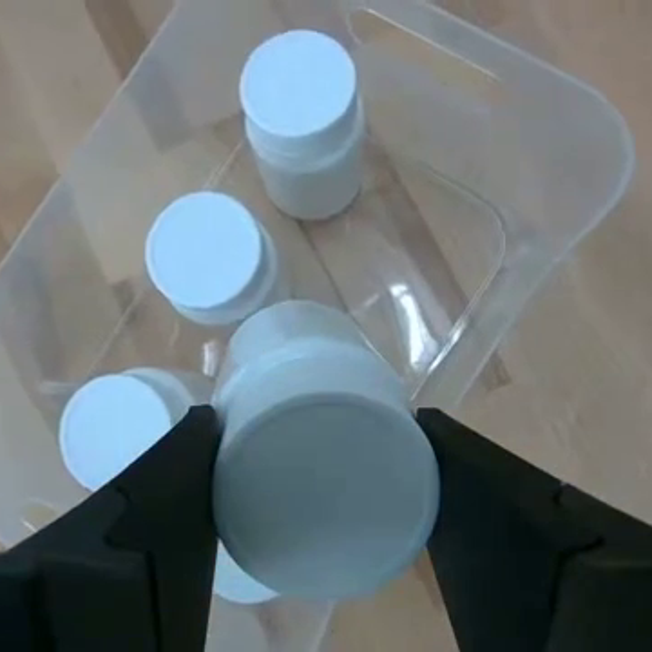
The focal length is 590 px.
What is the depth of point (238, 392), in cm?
9.9
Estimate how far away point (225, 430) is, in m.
0.092
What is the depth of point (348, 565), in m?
0.088
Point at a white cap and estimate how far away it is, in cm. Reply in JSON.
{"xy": [209, 265], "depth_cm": 17.8}
